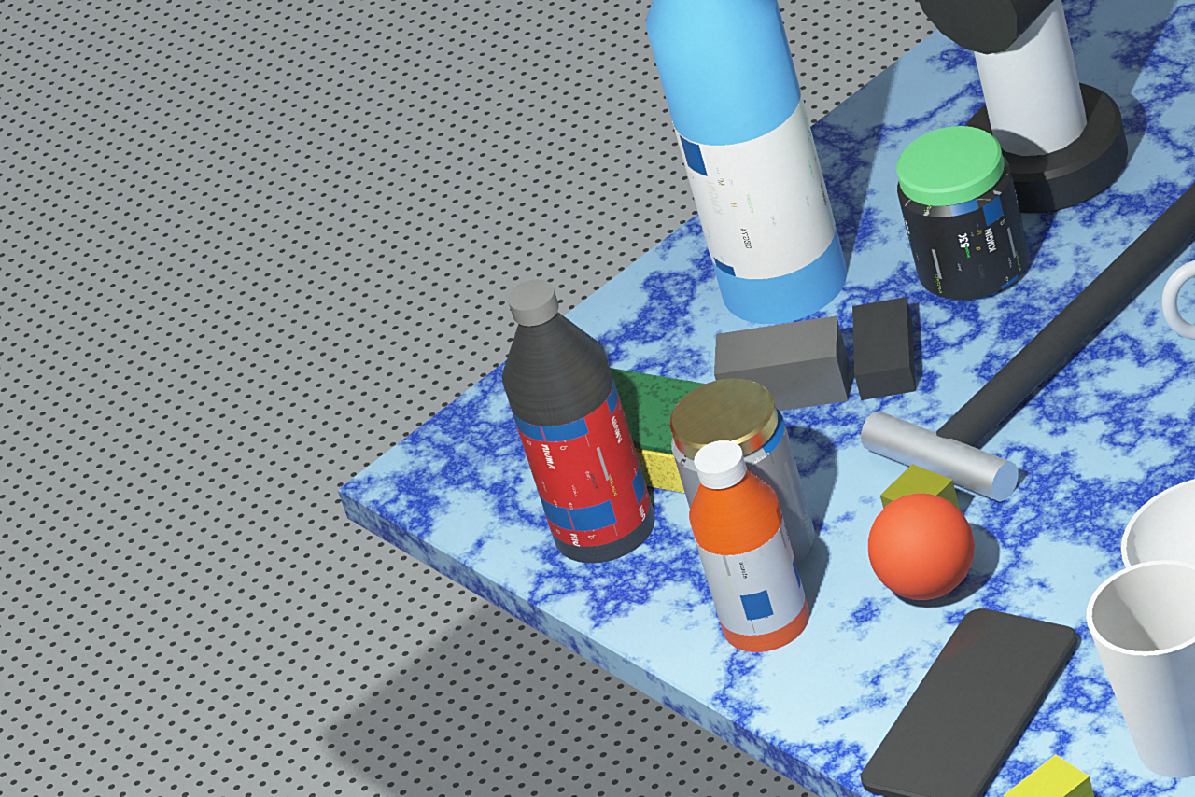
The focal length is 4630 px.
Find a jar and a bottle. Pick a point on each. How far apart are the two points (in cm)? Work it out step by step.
Jar: pixel (961, 214), depth ~ 306.7 cm
Bottle: pixel (746, 552), depth ~ 285.0 cm
Offset in the image plane ~ 26.4 cm
Depth offset = 306.7 - 285.0 = 21.7 cm
Straight-line distance = sqrt(offset in the image plane**2 + depth offset**2) = sqrt(26.4**2 + 21.7**2) = 34.2 cm
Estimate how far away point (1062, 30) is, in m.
3.126
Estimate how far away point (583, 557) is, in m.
3.005
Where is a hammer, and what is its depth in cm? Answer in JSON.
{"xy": [1028, 369], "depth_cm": 301.7}
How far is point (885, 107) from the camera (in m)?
3.311
